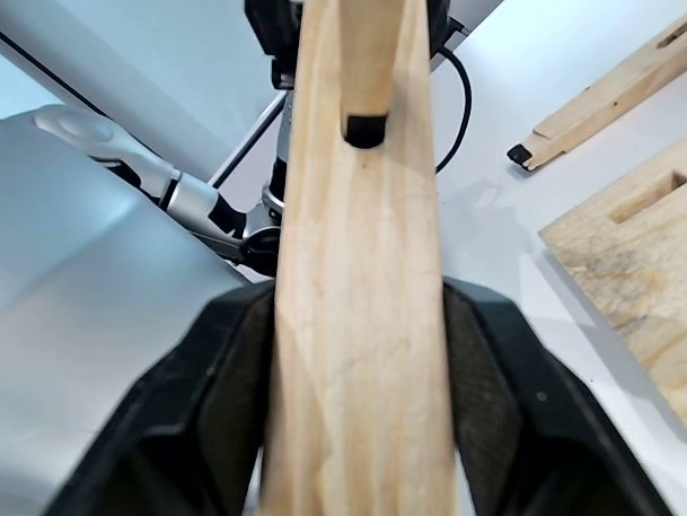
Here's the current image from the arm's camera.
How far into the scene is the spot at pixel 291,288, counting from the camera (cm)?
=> That's 8.6cm.
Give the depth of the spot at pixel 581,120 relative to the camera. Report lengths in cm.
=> 26.6cm, roughly.
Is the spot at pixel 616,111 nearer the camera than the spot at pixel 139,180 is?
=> yes
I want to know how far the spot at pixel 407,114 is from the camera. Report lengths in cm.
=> It's about 10.6cm away.
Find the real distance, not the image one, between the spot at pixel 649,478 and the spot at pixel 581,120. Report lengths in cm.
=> Looks like 29.6cm.
